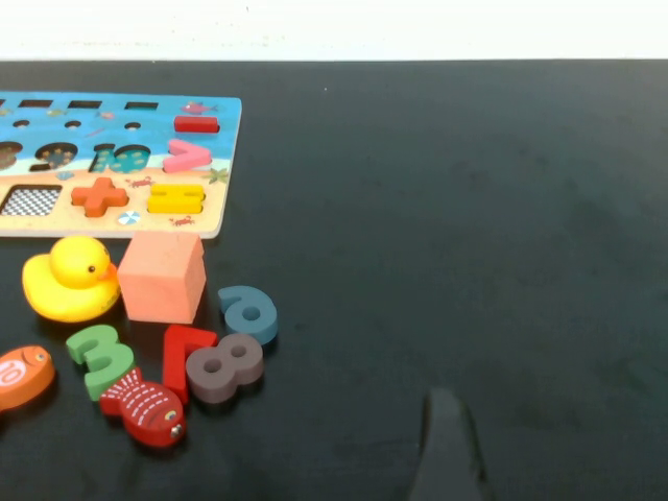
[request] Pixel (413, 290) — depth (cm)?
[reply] Approximately 35.7 cm.
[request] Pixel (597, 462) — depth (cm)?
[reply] Approximately 28.0 cm.
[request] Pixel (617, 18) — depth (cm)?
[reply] Approximately 59.6 cm.
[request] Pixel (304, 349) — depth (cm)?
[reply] Approximately 32.2 cm.
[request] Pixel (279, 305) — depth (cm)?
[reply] Approximately 34.5 cm.
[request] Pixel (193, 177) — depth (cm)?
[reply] Approximately 43.1 cm.
